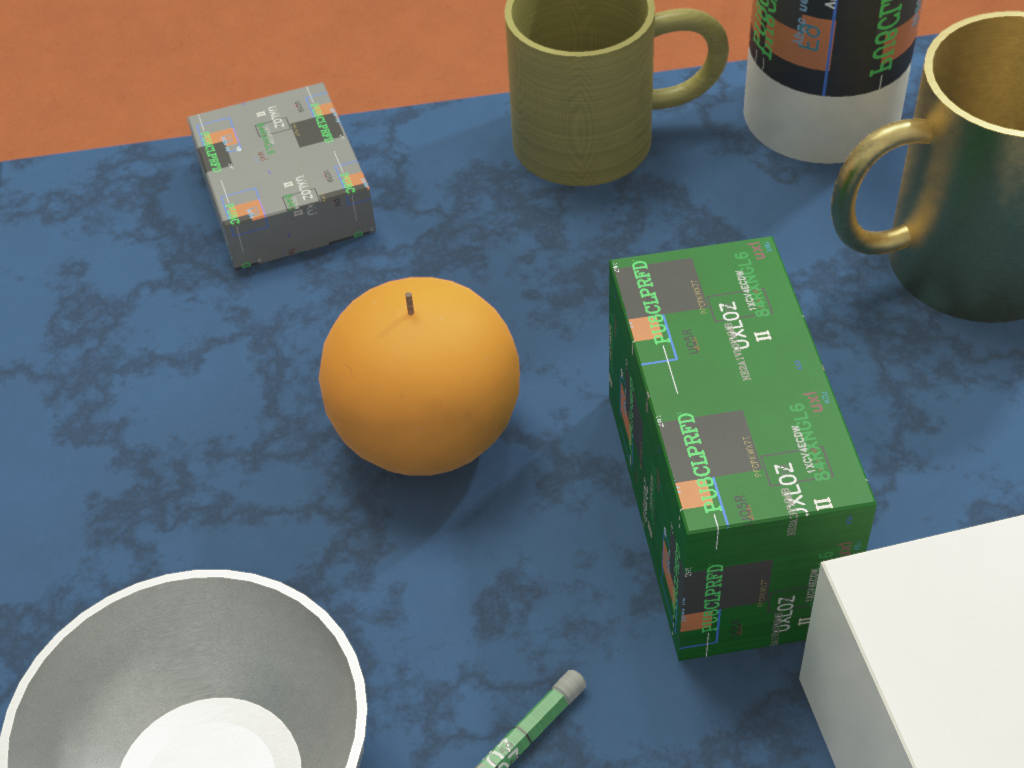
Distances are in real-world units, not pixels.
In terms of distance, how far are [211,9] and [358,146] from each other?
52.62 inches

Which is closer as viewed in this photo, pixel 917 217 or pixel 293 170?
pixel 917 217

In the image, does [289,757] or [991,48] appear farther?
[991,48]

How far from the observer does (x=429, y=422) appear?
57.6 cm

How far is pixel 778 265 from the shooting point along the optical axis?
578 millimetres

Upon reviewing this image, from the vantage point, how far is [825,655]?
517 millimetres

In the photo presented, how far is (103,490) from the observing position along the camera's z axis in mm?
627

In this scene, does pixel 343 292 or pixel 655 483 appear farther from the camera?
pixel 343 292

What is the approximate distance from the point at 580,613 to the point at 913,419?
16.4cm

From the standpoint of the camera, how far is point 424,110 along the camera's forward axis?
2.536 feet

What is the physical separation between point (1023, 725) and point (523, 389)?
262mm

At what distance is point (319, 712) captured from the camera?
0.540 meters

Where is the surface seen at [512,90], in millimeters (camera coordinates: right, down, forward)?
(0, -136, 716)

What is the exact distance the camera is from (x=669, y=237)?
27.80 inches

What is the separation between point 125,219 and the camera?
73.1 centimetres

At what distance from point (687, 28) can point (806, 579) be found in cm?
28.8

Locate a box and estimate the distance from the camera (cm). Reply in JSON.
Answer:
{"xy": [281, 175], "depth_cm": 70.4}

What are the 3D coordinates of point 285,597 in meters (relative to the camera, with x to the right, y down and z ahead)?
(-0.079, 0.074, 0.537)
